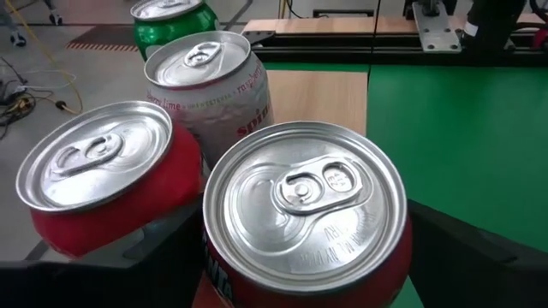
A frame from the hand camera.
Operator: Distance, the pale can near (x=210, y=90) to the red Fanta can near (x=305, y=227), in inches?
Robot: About 3.2in
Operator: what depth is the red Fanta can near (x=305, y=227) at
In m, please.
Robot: About 0.068m
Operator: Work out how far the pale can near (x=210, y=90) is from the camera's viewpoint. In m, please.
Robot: About 0.123m
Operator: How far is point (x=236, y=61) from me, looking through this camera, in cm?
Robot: About 13.4cm
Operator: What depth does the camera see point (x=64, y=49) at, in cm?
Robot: About 274.3cm
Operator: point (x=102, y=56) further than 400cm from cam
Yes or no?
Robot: No
